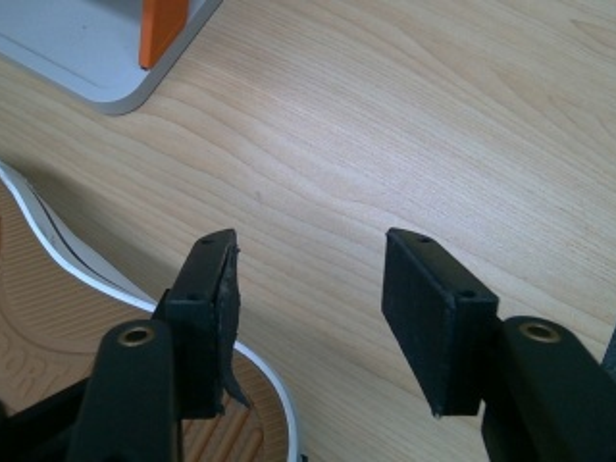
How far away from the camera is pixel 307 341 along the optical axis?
203 mm

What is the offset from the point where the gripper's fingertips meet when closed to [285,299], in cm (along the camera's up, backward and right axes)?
(-2.8, -9.5, -1.2)

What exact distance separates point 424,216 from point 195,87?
0.486ft

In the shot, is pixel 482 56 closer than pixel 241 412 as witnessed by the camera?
No

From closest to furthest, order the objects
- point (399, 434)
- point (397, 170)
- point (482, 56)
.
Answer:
point (399, 434) → point (397, 170) → point (482, 56)

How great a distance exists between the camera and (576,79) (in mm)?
248

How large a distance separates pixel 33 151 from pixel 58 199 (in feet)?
0.115

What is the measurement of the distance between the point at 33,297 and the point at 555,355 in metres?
0.155

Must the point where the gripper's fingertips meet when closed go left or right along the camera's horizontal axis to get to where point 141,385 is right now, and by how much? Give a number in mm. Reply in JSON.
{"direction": "left", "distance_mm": 23}

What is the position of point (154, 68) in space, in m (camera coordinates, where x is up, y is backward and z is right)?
(0.091, -0.228, -0.086)

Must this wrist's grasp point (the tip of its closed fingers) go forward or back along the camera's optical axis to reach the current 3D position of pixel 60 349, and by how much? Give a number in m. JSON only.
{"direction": "forward", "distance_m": 0.021}

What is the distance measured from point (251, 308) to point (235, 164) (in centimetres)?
7.9

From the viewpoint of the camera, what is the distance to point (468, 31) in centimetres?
25.5

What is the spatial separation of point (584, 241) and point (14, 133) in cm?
31.5

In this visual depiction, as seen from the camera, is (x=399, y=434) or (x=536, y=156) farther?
(x=536, y=156)

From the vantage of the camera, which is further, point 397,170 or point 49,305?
point 397,170

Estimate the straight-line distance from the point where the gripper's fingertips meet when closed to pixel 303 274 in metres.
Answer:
0.100

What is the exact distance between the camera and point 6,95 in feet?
0.769

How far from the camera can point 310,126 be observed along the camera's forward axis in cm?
23.5

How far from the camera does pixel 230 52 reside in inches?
9.71

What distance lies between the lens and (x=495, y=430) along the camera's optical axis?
7.0cm

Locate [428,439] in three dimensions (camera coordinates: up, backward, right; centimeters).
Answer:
(-9.5, -19.3, 5.4)

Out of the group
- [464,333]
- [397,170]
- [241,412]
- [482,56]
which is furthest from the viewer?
[482,56]

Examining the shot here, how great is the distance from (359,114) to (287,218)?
0.240 feet

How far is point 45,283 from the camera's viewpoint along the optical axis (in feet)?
0.471

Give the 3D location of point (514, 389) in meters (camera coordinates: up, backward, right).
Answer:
(-0.023, -0.062, 0.030)

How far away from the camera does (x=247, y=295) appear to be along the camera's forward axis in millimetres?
208
